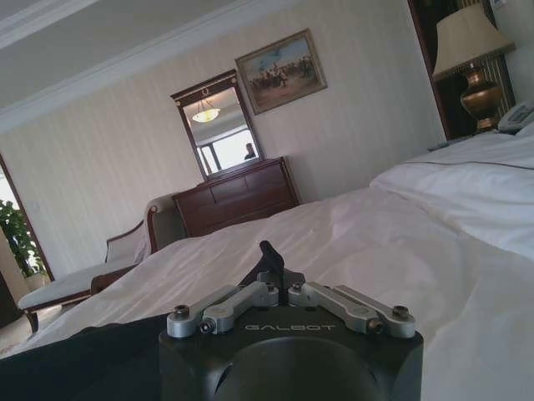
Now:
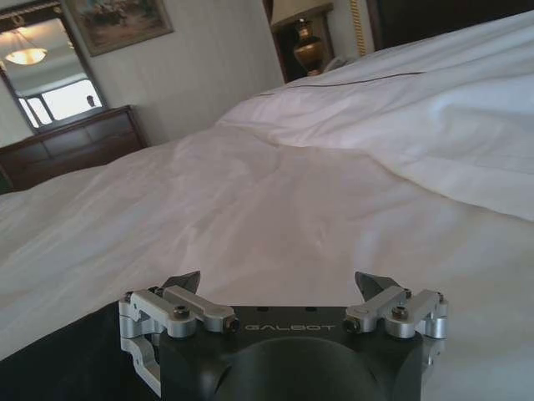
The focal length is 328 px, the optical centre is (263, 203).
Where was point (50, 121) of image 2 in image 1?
[217, 170]
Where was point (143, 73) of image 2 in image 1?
[296, 127]
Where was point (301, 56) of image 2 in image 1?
[470, 104]
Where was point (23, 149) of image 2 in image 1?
[196, 193]
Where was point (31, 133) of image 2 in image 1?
[203, 180]
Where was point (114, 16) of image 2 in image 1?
[277, 79]
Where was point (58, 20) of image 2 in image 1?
[233, 88]
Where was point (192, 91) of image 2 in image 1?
[341, 141]
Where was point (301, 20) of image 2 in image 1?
[471, 66]
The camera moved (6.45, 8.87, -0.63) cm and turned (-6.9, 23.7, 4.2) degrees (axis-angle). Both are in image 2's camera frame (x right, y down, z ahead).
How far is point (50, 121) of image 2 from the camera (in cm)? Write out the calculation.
Same point in image 1: (217, 170)
Lens distortion: small
With the camera's turn undone = (217, 170) rotated by (6.9, -23.7, -4.2) degrees = (53, 130)
Shift in y = 130 - 121 = 9 px, too small to triangulate
Depth ~ 300.4 cm
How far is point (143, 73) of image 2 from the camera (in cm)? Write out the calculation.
Same point in image 1: (296, 127)
Lens distortion: small
With the camera's turn undone = (296, 127) rotated by (6.9, -23.7, -4.2) degrees = (147, 81)
Shift in y = 81 - 73 = 8 px, too small to triangulate
Depth ~ 314.2 cm
